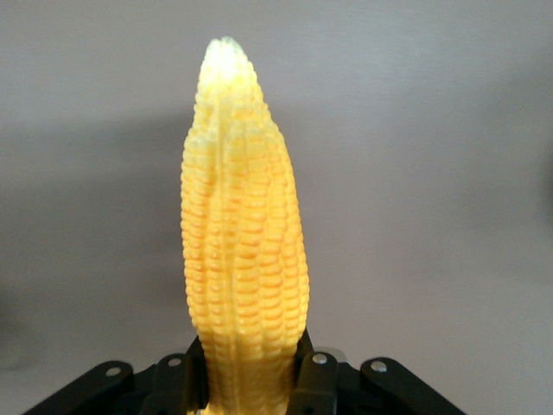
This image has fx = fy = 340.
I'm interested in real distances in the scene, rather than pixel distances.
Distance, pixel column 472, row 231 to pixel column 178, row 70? 30.2 cm
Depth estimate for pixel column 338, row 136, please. 28.8 cm
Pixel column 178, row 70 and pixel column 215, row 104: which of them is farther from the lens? pixel column 178, row 70
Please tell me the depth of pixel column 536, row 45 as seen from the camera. 26.5 cm
